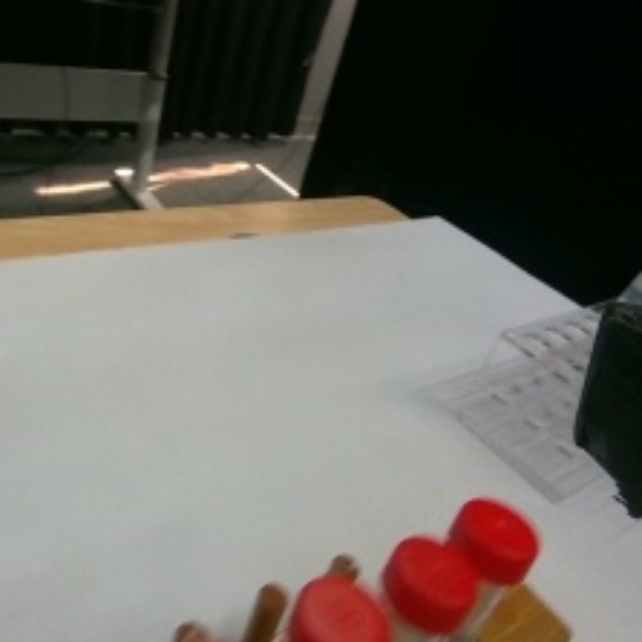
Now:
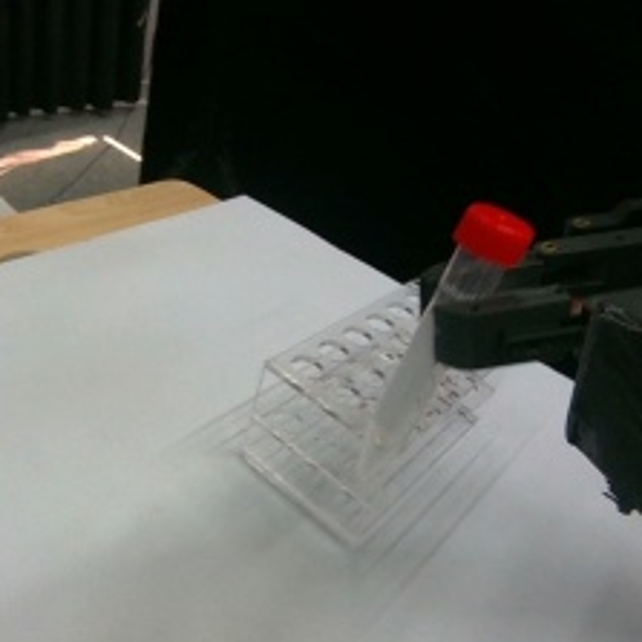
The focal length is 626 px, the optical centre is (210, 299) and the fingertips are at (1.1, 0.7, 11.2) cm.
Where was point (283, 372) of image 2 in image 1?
[525, 338]
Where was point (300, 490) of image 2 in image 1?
[517, 450]
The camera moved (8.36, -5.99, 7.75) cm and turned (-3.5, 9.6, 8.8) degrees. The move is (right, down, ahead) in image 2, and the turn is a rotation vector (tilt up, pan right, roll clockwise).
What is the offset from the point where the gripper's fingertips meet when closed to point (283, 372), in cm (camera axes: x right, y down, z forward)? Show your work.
Match in image 1: (525, 338)
Lens distortion: small
Corrected for the turn = (525, 338) rotated by (3.5, -9.6, -8.8) degrees = (402, 261)
Parallax in x = 402 − 283 = 119 px
Pixels from centre = 402 − 210 = 192 px
Depth = (focal length × move right − pixels from centre × move ahead) / parallax = (626 × 8.36 − 192 × 7.75) / 119 = (5233.36 − 1488) / 119 = 3745.36 / 119 = 31.5 cm
Right of the camera = (x − centre x) × depth / focal length = (283 − 210) × 31.5 / 626 = 3.7 cm
Down from the camera = (y − centre y) × depth / focal length = (372 − 299) × 31.5 / 626 = 3.7 cm
Offset = (right, down, depth) − fingertips = (3.7, 3.7, 31.5) − (1.1, 0.7, 11.2) = (2.6, 3.0, 20.3) cm
Between the fingers? no
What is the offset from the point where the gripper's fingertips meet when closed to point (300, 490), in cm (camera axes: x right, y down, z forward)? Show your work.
Match in image 1: (517, 450)
Lens distortion: small
Corrected for the turn = (517, 450) rotated by (3.5, -9.6, -8.8) degrees = (408, 364)
Parallax in y = 364 − 490 = -126 px
Pixels from centre = 364 − 299 = 65 px
Depth = (focal length × move down − pixels from centre × move ahead) / parallax = (626 × (-5.99) − 65 × 7.75) / (-126) = (-3749.74 − 503.75) / (-126) = -4253.49 / (-126) = 33.8 cm
Right of the camera = (x − centre x) × depth / focal length = (300 − 210) × 33.8 / 626 = 4.9 cm
Down from the camera = (y − centre y) × depth / focal length = (490 − 299) × 33.8 / 626 = 10.3 cm
Offset = (right, down, depth) − fingertips = (4.9, 10.3, 33.8) − (1.1, 0.7, 11.2) = (3.8, 9.6, 22.6) cm
Between the fingers? no
